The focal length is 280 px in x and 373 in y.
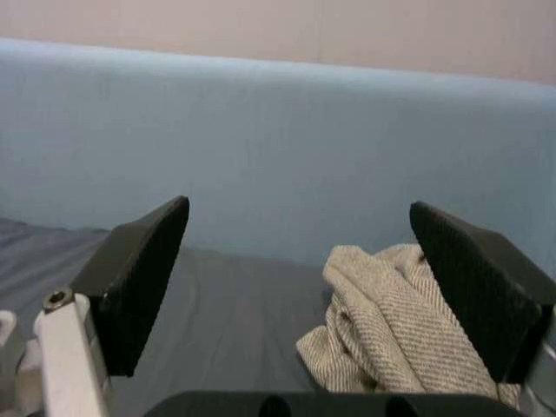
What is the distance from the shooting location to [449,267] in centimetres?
10.2

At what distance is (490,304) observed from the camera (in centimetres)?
8.5

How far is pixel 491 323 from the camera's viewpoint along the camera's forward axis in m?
0.08

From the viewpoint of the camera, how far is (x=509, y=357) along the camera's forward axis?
0.08 m

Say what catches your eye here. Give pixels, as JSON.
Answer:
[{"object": "garment", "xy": [391, 330]}]
